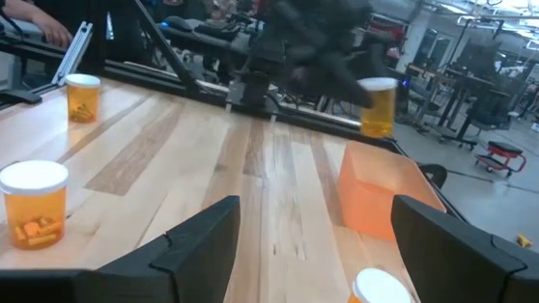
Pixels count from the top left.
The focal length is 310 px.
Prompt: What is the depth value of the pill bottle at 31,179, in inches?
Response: approx. 9.9 inches

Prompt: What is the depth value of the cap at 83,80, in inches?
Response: approx. 18.6 inches

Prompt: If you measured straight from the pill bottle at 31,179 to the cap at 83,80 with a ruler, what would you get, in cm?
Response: approx. 27.8 centimetres

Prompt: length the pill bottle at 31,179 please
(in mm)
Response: approx. 77 millimetres

